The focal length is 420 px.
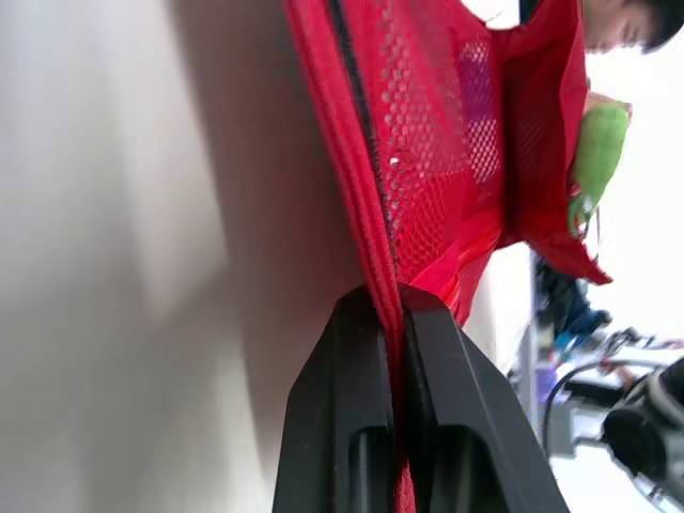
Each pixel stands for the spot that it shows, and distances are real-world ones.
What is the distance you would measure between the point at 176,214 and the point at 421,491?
65 millimetres

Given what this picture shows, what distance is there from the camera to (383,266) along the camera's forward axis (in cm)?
7.2

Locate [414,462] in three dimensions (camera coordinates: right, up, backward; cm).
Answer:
(1.1, -3.2, -6.5)

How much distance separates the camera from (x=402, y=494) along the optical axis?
0.074 m

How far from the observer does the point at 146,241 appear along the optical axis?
0.249 ft

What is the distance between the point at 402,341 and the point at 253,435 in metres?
0.046

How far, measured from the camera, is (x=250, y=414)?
93 millimetres

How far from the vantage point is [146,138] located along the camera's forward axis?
0.077 m

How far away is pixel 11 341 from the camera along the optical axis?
6.1cm

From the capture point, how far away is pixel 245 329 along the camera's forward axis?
9.2cm

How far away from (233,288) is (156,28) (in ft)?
0.175

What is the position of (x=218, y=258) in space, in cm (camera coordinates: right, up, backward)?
(-2.6, 0.0, -8.7)

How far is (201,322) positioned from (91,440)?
2.7 cm

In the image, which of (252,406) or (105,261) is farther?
(252,406)

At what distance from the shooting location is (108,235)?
0.071 meters

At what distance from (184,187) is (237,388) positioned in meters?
0.044

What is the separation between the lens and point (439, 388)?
2.37 inches

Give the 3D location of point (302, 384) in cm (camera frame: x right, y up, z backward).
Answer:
(-0.6, -1.9, -6.5)

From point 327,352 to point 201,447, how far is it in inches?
1.48
